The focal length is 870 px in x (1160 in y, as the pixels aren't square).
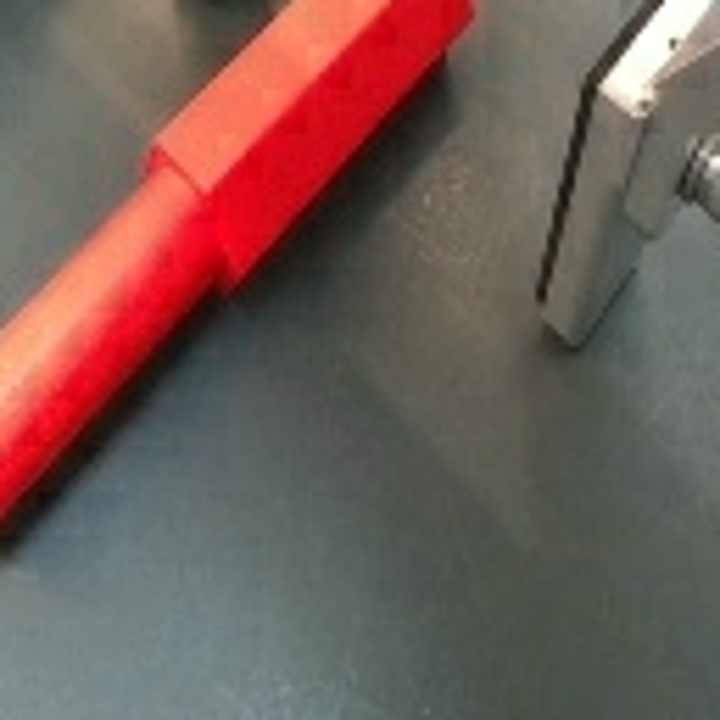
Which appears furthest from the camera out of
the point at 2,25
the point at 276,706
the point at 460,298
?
the point at 2,25

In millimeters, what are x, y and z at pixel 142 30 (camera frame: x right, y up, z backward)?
(-41, 46, -159)

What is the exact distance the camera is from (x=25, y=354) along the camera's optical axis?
0.375 feet

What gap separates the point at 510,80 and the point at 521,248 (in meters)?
0.03

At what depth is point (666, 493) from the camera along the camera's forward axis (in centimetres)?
12.4

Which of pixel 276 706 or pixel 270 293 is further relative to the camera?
pixel 270 293

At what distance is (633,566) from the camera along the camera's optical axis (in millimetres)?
120

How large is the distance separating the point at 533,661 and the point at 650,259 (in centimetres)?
5.3

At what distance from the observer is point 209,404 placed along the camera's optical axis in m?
0.13

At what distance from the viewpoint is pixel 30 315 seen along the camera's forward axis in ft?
0.38

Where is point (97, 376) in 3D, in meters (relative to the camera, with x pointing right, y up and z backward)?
(-0.036, -0.002, -0.118)

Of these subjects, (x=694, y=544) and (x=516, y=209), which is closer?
(x=694, y=544)

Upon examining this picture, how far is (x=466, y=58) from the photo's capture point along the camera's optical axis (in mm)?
156

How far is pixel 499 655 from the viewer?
11.6 cm

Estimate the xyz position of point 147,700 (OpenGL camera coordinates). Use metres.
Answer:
(-0.027, -0.033, -0.114)

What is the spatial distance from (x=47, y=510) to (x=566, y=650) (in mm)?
72

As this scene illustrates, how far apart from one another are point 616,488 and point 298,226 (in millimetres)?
57

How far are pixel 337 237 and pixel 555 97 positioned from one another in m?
0.04

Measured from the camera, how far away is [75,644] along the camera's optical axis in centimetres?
11.7

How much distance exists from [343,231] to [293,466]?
3.2 centimetres

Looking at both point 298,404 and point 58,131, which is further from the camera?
point 58,131

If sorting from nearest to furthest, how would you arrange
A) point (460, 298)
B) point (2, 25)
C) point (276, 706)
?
point (276, 706) < point (460, 298) < point (2, 25)

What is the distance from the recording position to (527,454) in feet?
0.41
